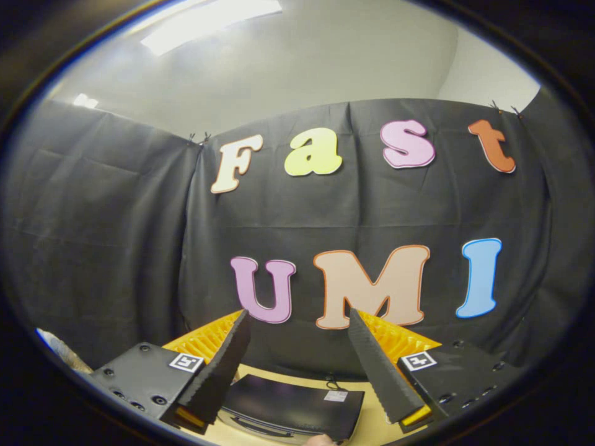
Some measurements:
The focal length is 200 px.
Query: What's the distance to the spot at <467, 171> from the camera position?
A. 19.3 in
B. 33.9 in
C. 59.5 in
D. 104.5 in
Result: A
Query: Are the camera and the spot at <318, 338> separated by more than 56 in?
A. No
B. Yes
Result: A
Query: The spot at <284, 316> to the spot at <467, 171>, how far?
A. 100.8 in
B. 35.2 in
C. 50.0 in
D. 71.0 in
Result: B
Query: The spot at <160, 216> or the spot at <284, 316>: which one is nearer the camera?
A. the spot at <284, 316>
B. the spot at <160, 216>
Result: A
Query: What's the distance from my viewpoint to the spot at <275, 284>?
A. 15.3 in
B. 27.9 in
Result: B
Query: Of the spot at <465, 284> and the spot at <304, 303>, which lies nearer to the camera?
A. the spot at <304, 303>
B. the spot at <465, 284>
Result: B
